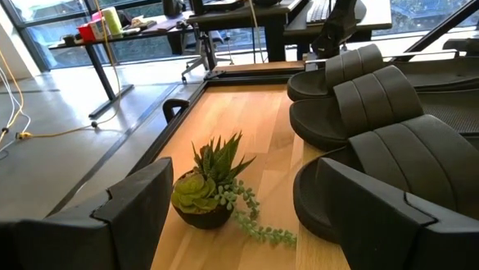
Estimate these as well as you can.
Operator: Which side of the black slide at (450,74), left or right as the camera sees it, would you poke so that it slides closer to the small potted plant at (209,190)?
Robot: right
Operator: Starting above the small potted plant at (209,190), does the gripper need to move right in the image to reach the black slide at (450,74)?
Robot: yes
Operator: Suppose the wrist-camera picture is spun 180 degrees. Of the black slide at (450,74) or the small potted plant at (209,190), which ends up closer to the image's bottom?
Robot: the black slide
